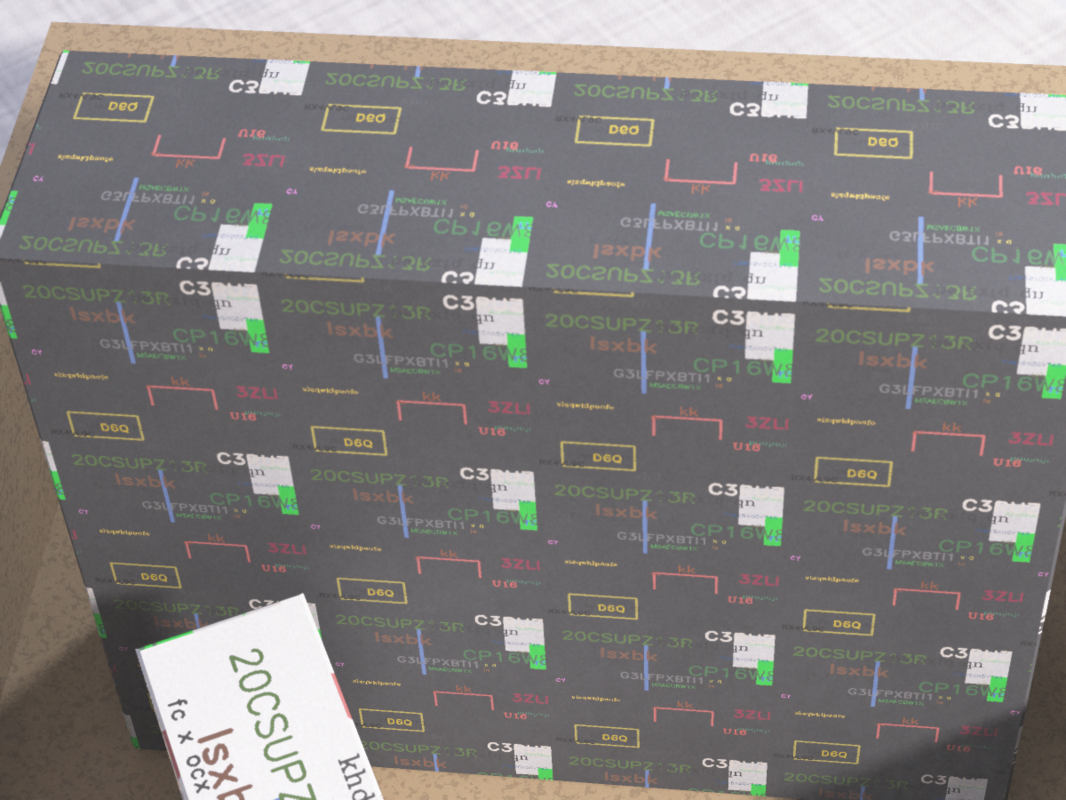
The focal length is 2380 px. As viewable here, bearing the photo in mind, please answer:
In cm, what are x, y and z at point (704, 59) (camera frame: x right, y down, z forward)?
(4.4, -8.8, 61.8)

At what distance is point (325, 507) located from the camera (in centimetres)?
49.5

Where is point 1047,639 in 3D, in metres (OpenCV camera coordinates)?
(0.127, 0.059, 0.586)

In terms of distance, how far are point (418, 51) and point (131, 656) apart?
18.1cm

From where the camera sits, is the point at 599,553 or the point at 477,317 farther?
the point at 599,553

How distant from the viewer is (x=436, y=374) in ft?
1.507

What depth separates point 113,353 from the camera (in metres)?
0.466

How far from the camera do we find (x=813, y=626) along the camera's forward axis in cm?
50.7

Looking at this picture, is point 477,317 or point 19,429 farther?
point 19,429

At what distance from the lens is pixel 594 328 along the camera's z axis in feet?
1.458

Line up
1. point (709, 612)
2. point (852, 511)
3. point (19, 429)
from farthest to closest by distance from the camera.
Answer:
point (19, 429) > point (709, 612) > point (852, 511)

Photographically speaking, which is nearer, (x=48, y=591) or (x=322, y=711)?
(x=322, y=711)

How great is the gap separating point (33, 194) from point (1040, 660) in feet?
0.895

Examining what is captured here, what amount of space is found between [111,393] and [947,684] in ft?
0.623

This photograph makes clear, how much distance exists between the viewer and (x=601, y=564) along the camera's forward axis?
1.637 ft

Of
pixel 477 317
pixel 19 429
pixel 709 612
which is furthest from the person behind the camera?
pixel 19 429

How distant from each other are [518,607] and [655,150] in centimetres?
11.0

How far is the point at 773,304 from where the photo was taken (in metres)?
0.434

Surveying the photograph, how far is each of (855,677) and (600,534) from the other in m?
0.071

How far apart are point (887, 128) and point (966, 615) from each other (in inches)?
4.19

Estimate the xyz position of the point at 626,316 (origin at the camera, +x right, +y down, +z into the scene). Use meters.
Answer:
(0.017, -0.016, 0.441)

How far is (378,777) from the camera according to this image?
570 mm

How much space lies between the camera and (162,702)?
18.72 inches
